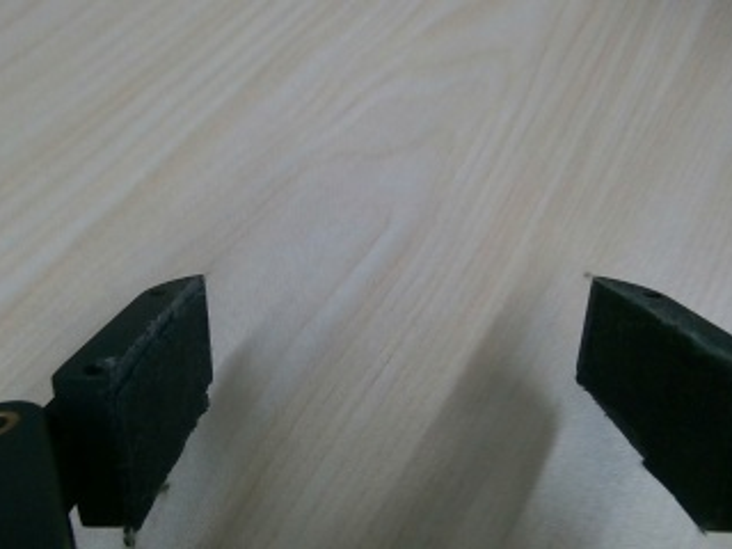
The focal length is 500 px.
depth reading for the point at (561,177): 5.3 inches
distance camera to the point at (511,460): 4.1 inches
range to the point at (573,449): 4.2 inches
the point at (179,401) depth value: 3.2 inches
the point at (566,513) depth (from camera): 4.0 inches
